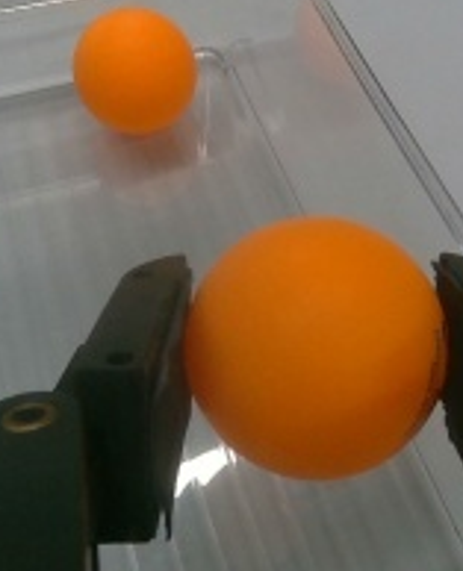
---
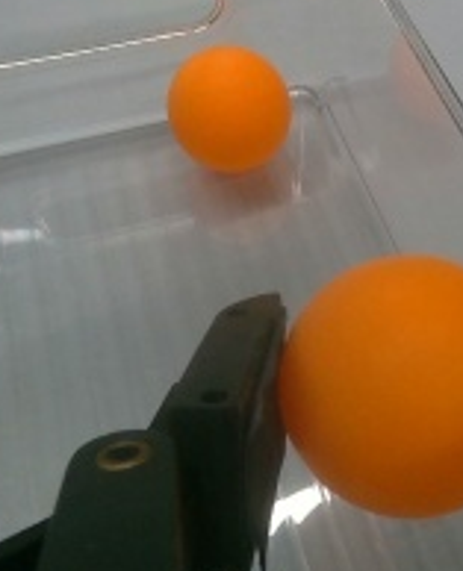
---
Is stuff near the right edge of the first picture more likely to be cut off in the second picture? Yes.
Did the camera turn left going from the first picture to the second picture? Yes.
